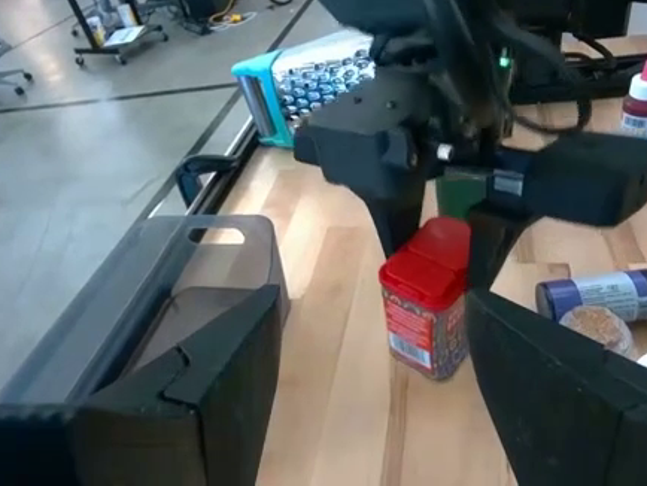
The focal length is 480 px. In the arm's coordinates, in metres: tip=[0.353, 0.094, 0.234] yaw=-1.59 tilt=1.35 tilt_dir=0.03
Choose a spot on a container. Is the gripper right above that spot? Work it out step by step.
Container: pixel (424, 270)
Spot straight below the gripper: below the image
Offset right in the image ≈ 0.020 m
Offset up in the image ≈ 0.133 m
Image right, in the arm's axes = (cos(yaw), sin(yaw)) = (cos(-1.59), sin(-1.59)) = (-0.019, -1.000)
Image up, in the arm's axes = (-sin(yaw), cos(yaw)) = (1.000, -0.019)
Move = offset right · image right + offset up · image up = 0.020 · (-0.019, -1.000) + 0.133 · (1.000, -0.019) = (0.133, -0.023) m
Target = tip + move = (0.353, 0.094) + (0.133, -0.023) = (0.486, 0.071) m
Distance to move = √(0.133² + (-0.023)²) = 0.135 m
Lined up (within 0.02 m)? 0.135 ≥ 0.02, so no
